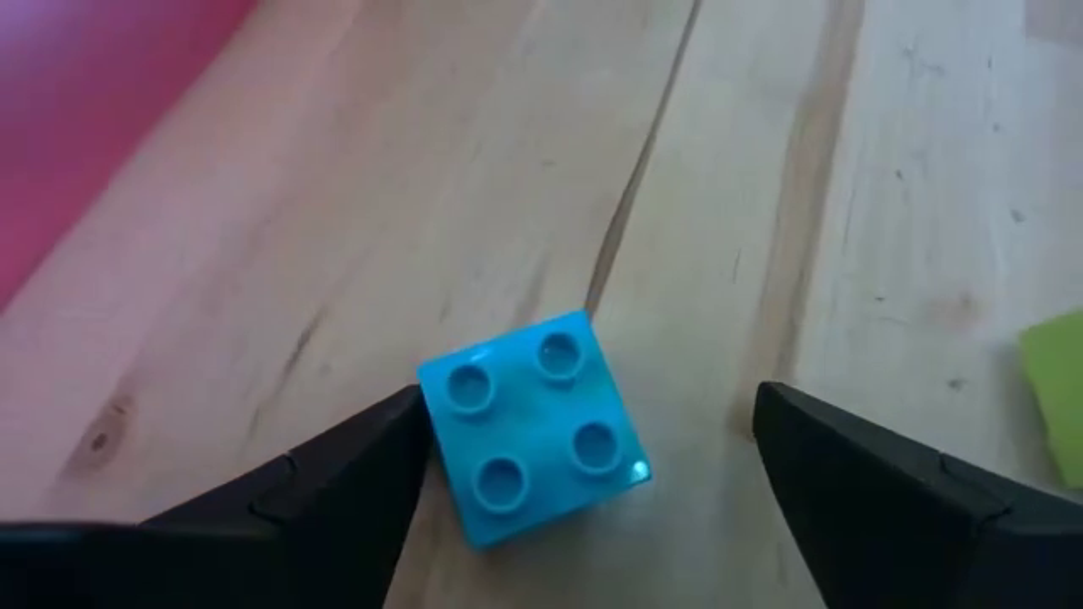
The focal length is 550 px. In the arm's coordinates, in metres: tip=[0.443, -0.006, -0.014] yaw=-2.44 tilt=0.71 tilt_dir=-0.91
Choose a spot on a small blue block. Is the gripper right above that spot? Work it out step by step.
Small blue block: pixel (533, 428)
Spot straight below the gripper: (596, 405)
Error right in the picture: about -0.012 m
Error up in the picture: about -0.008 m
Picture right, in the arm's axes = (cos(yaw), sin(yaw)) = (cos(-2.44), sin(-2.44)) = (-0.764, -0.645)
Picture up, in the arm's axes = (-sin(yaw), cos(yaw)) = (0.645, -0.764)
Move = error right * picture right + error up * picture up = -0.012 * (-0.764, -0.645) + (-0.008) * (0.645, -0.764) = (0.004, 0.014) m
Target = tip + move = (0.443, -0.006) + (0.004, 0.014) = (0.447, 0.008) m
Length of the move = sqrt(0.004^2 + 0.014^2) = 0.015 m
Lined up (within 0.02 m)? 0.015 < 0.02, so yes
